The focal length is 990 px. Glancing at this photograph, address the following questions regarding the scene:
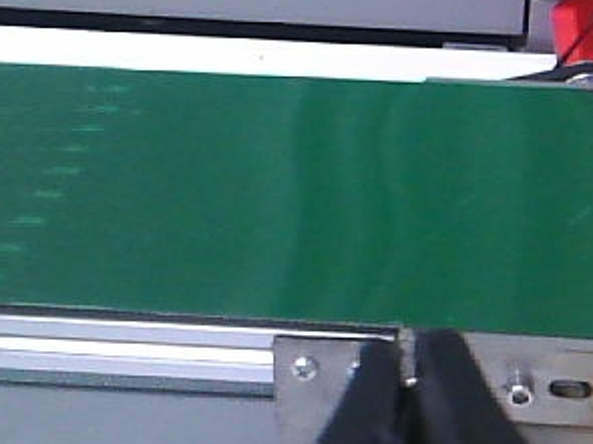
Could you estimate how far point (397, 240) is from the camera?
0.305 metres

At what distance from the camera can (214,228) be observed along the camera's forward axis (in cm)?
31.5

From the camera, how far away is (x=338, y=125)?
1.194 ft

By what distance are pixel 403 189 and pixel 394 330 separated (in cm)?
6.9

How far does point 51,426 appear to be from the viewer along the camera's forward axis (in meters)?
0.317

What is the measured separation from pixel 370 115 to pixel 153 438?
139 millimetres

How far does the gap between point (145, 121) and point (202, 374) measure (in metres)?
0.120

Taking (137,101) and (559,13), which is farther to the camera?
(559,13)

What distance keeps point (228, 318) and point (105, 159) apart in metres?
0.099

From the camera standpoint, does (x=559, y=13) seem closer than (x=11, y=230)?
No

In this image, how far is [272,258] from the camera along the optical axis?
0.301m

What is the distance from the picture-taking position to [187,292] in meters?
0.290

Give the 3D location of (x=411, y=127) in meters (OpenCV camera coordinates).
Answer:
(0.042, -0.035, 0.362)

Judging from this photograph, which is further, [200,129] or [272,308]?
[200,129]

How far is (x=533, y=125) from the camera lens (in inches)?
14.09

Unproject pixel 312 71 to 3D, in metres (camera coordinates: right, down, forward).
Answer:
(0.009, -0.085, 0.558)

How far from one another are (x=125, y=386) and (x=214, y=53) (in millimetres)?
316

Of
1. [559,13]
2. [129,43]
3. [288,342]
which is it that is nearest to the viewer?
[288,342]

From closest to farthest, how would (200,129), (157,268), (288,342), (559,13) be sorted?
(288,342) → (157,268) → (200,129) → (559,13)

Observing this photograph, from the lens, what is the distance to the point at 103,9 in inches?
24.12

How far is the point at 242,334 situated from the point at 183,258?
0.120 ft

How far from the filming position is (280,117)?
14.61 inches

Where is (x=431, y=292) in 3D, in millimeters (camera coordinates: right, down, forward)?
(39, 20, 284)
